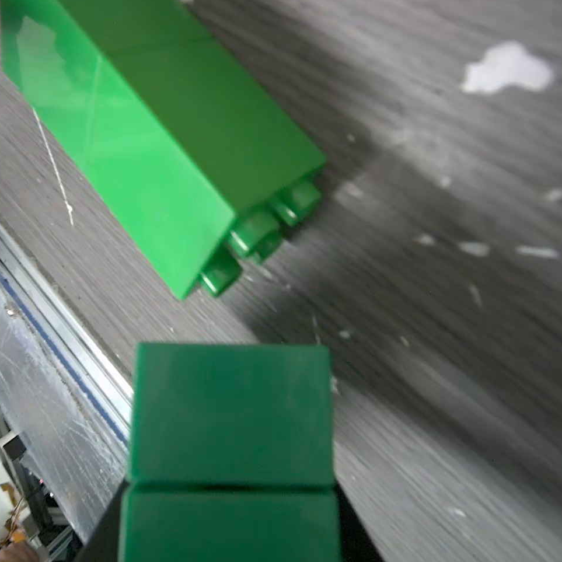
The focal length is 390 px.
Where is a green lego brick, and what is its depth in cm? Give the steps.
Pixel: (251, 537)
Opposite edges: (120, 536), (338, 536)
Span in pixels = 338 - 120 = 218 px
Physical span ≈ 3.3 cm
Depth = focal length × physical span / span in pixels = 390 × 3.3 / 218 = 5.9 cm
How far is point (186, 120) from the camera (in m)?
0.075
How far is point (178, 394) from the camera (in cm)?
6.4
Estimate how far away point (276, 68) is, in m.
0.086
